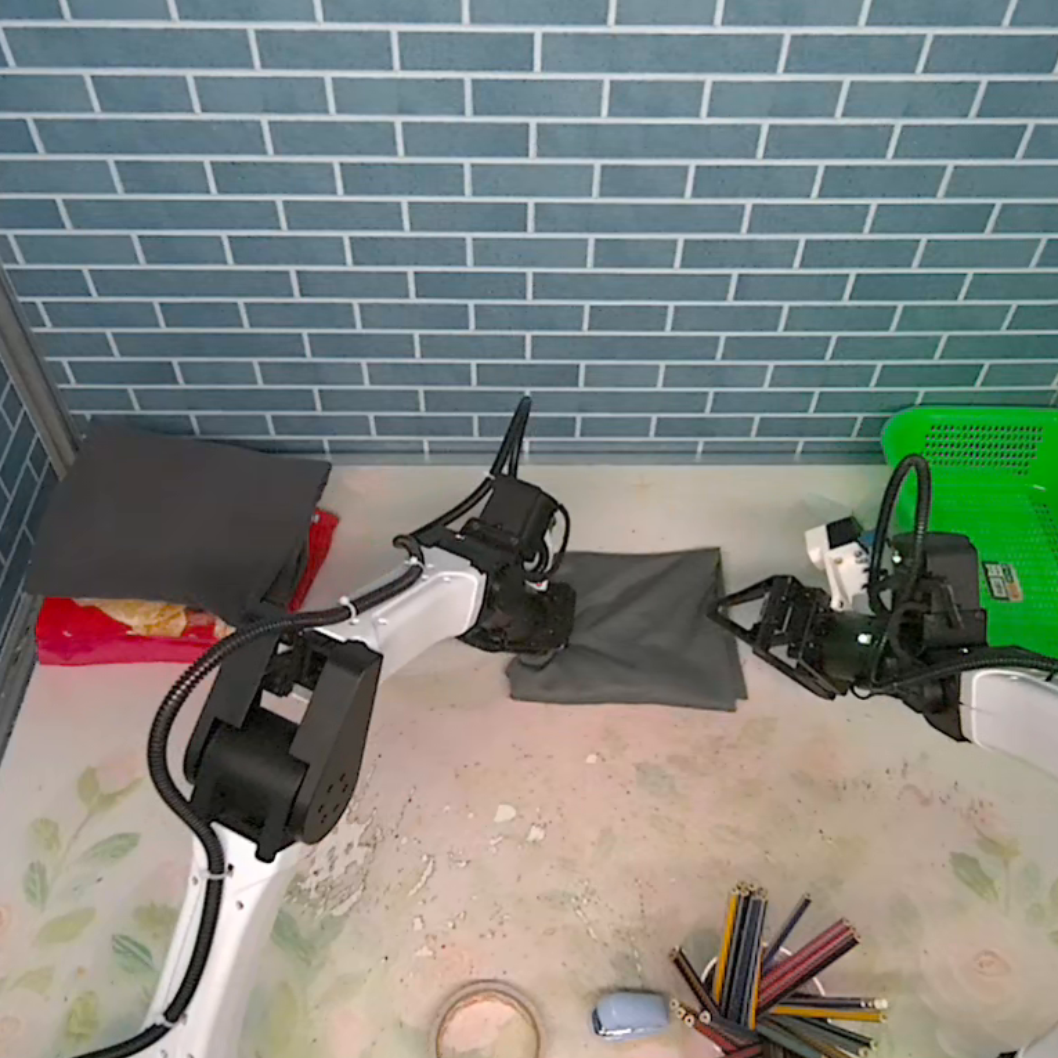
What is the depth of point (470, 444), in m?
1.262
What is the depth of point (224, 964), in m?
0.628
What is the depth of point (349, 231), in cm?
103.5
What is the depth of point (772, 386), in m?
1.193
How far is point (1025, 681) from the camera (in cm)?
66.2
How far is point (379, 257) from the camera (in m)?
1.055
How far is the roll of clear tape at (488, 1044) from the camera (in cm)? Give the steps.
True span ~ 9.1 cm
Edge pixels: (432, 1044), (545, 1044)
Apparent span = 545 - 432 = 113 px
Focal length ~ 1020 px
Distance from the camera = focal length * true span / apparent span = 1020 * 9.1 / 113 = 82.1 cm
